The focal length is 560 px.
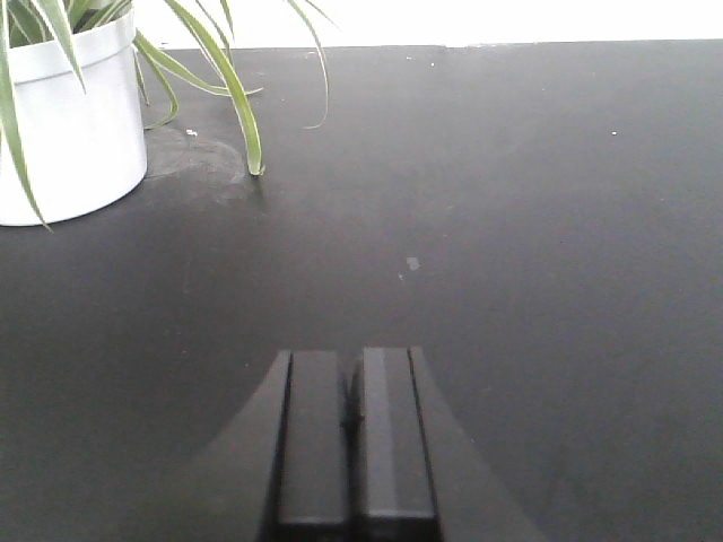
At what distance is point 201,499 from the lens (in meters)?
0.073

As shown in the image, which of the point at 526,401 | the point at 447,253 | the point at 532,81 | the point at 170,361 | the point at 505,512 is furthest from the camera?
the point at 532,81

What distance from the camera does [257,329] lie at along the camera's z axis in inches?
12.49

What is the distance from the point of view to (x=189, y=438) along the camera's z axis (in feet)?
0.851

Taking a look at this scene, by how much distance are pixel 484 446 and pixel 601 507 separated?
5.1 centimetres

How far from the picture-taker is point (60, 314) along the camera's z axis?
1.090 ft

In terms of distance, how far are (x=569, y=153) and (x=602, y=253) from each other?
14.8 cm

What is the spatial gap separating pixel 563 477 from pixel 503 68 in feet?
1.769

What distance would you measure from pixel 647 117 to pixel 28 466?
0.559 meters

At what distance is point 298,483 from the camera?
0.084m

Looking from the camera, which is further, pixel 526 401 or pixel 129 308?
pixel 129 308

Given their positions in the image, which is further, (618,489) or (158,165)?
(158,165)

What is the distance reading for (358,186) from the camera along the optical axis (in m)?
0.447

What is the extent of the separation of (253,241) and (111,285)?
0.311 feet

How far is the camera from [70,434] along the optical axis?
0.865 ft

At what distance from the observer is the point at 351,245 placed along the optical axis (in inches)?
14.99

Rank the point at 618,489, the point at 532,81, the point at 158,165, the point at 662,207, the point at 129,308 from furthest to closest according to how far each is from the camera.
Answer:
the point at 532,81 → the point at 158,165 → the point at 662,207 → the point at 129,308 → the point at 618,489

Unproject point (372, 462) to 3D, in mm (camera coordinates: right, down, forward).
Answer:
(4, 34, 87)

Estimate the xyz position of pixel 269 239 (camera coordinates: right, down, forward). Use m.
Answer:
(-0.055, -0.005, 0.390)

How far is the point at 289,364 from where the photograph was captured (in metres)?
0.112

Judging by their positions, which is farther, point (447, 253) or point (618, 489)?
point (447, 253)

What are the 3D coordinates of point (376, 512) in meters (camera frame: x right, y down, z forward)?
(0.004, 0.036, 0.077)

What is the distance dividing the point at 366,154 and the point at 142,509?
441 millimetres
